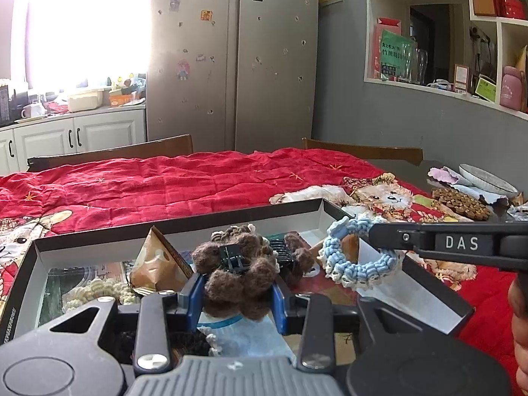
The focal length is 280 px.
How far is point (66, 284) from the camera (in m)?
0.211
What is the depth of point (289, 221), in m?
0.308
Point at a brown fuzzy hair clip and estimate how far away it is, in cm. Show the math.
Location: (231, 293)
Endpoints: (207, 281), (278, 266)
Apparent size = √((278 - 207)² + (281 - 266)²) = 73 px
Actual size ≈ 3.7 cm
Depth = focal length · actual size / apparent size = 280 · 3.7 / 73 = 14.2 cm
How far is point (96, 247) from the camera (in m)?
0.239
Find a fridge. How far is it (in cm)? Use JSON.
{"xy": [231, 76], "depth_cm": 128.7}
